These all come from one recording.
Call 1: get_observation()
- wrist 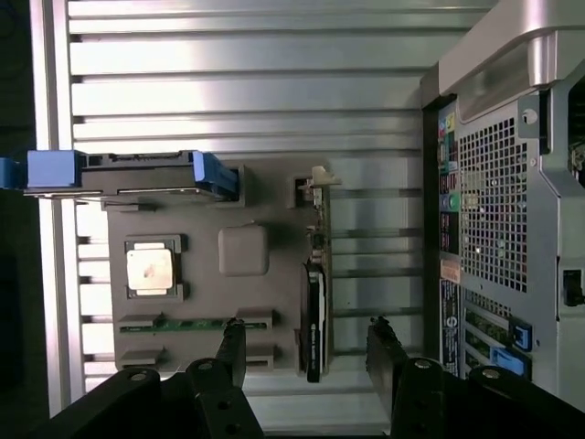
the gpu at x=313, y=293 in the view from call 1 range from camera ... 278 millimetres
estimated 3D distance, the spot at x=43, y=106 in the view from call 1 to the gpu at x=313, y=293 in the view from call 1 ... 324 millimetres
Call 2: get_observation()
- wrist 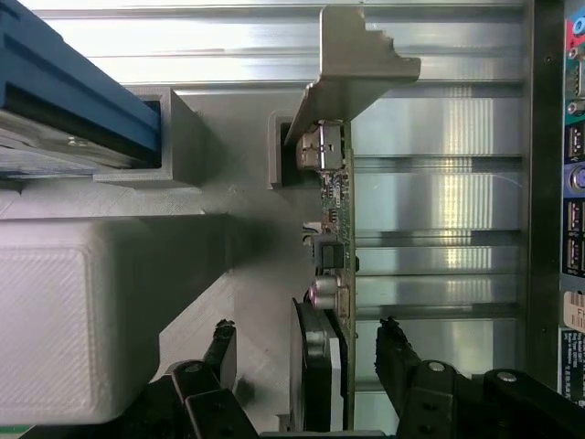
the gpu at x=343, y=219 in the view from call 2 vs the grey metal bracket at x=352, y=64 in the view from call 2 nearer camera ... the grey metal bracket
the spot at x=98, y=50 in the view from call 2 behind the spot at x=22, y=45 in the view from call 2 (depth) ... 118 millimetres
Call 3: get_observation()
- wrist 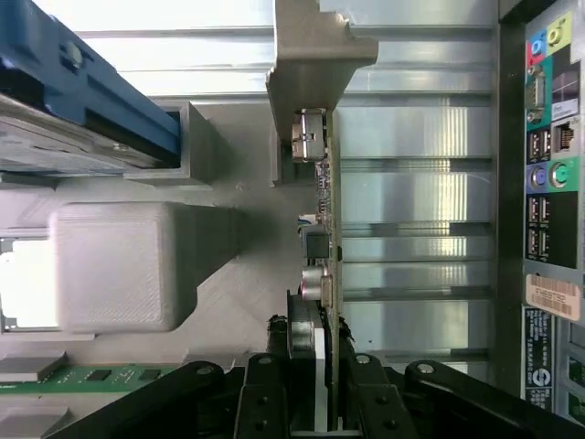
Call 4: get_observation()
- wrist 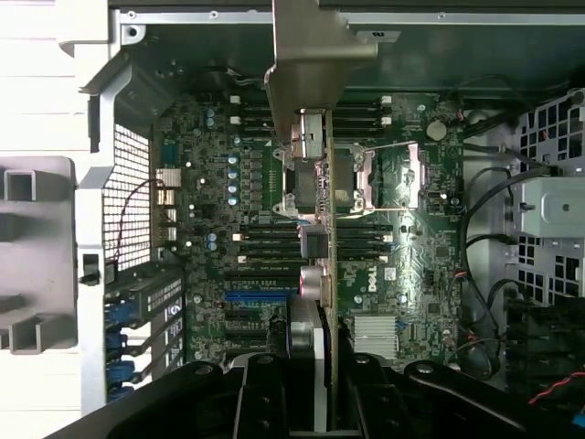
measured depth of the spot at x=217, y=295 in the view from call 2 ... 189 millimetres
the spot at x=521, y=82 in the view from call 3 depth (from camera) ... 199 millimetres
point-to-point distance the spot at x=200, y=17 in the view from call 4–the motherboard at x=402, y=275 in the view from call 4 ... 287 millimetres
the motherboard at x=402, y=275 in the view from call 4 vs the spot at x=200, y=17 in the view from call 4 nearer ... the spot at x=200, y=17 in the view from call 4
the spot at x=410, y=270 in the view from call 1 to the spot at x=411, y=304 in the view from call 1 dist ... 34 millimetres
